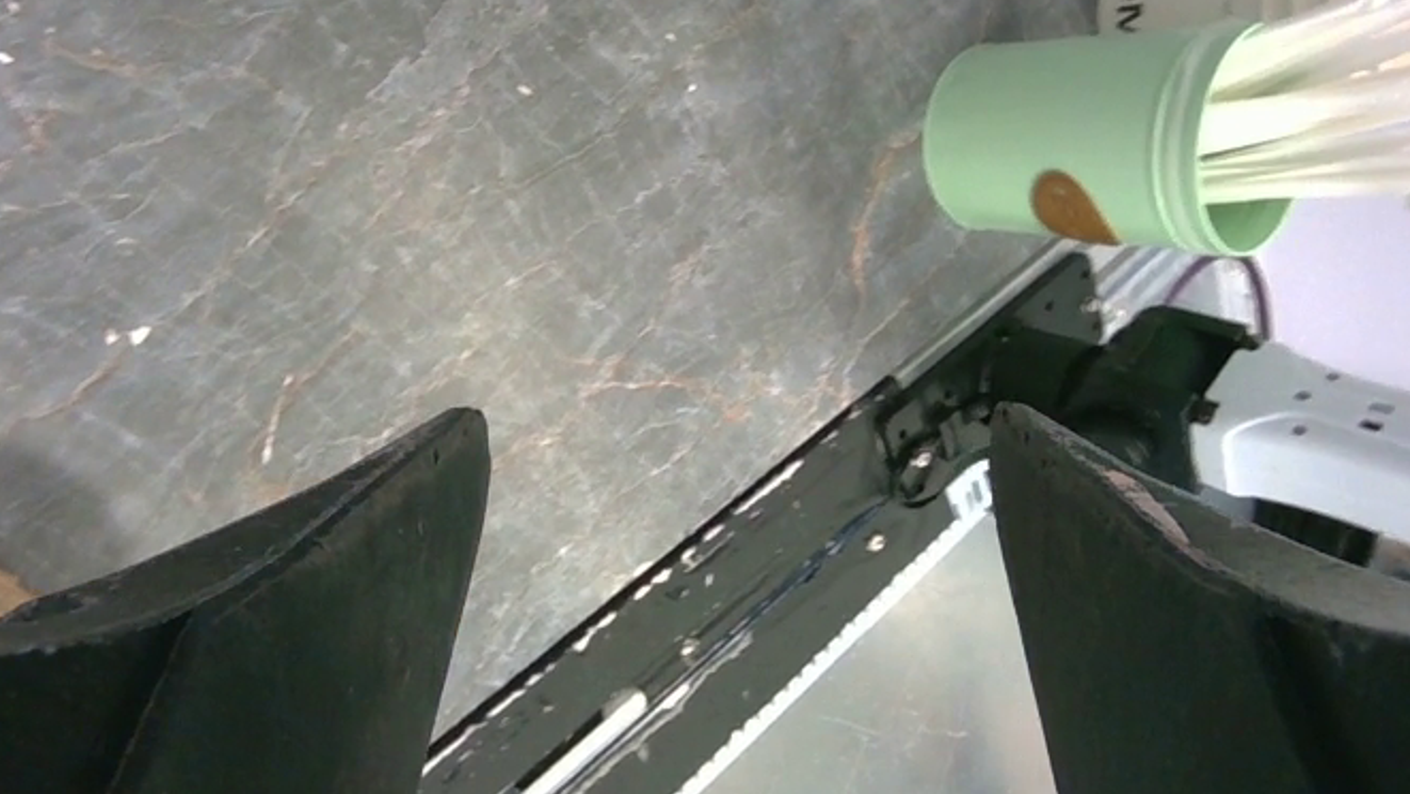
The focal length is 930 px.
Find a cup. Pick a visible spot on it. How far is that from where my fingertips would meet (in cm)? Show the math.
Where the fingertips would meet: pixel (734, 425), depth ~ 14.9 cm
Cup: pixel (1061, 116), depth ~ 43.8 cm
Ahead = object depth - fingertip depth = 43.8 - 14.9 = 28.9 cm
Right of the fingertips ~ 15.2 cm
Down from the fingertips ~ -11.1 cm
Straight-line distance = sqrt(ahead**2 + right**2 + down**2) = sqrt(28.9**2 + 15.2**2 + (-11.1)**2) = 34.5 cm
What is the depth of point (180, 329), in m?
0.31
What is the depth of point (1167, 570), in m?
0.09
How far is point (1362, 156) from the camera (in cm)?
41.6
